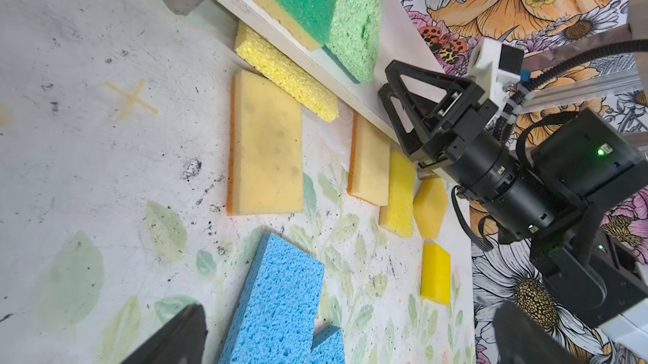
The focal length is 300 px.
Q1. State whether the pale yellow sponge at (254,48) appears left or right of the gripper. Tell me briefly.
A1. Confirmed: left.

Q2. What's the remaining forward stroke to the pale yellow sponge at (254,48)? Tell me briefly.
A2. 20.0 centimeters or so.

Q3. In the gripper's own coordinates, how far up or down is the pale yellow sponge at (254,48) from its approach axis? Tell me briefly.
A3. Just 4.9 centimeters up.

